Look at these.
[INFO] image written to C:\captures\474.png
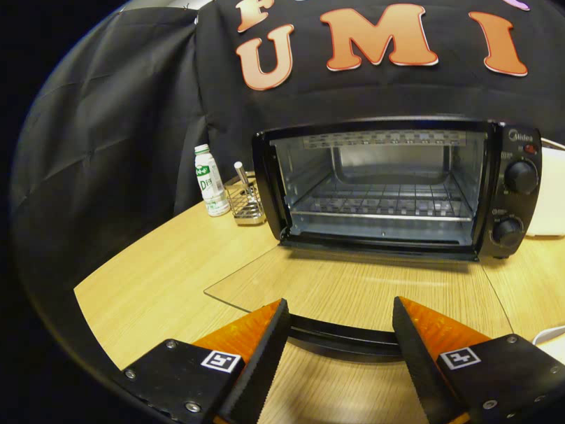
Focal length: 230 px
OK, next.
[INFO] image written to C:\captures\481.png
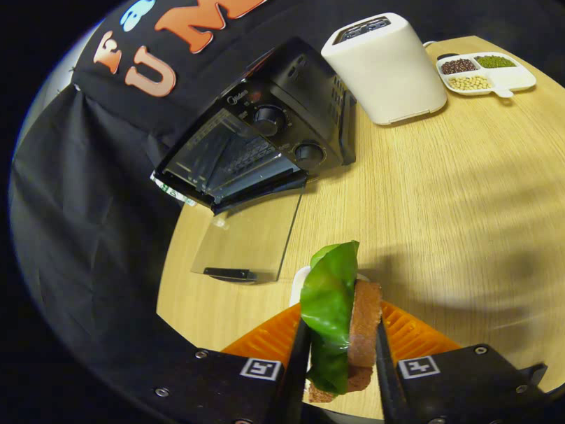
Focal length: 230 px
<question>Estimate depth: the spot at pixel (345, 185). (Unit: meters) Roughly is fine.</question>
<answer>0.30 metres</answer>
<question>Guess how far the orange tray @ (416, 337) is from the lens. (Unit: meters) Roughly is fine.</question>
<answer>0.08 metres</answer>
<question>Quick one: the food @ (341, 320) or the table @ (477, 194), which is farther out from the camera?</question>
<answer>The table</answer>
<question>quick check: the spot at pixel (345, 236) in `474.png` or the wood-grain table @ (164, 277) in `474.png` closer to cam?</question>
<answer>The spot at pixel (345, 236) in `474.png`</answer>
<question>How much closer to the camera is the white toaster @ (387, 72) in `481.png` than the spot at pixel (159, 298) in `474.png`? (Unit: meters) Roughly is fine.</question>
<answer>0.12 metres</answer>
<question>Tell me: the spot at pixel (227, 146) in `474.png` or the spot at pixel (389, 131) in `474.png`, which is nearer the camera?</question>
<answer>The spot at pixel (389, 131) in `474.png`</answer>
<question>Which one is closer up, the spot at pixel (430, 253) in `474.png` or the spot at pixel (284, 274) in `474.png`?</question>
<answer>The spot at pixel (430, 253) in `474.png`</answer>
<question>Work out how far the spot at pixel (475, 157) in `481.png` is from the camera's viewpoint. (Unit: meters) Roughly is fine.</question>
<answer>0.18 metres</answer>
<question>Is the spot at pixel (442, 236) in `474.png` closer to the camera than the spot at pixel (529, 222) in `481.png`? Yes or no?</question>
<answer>No</answer>
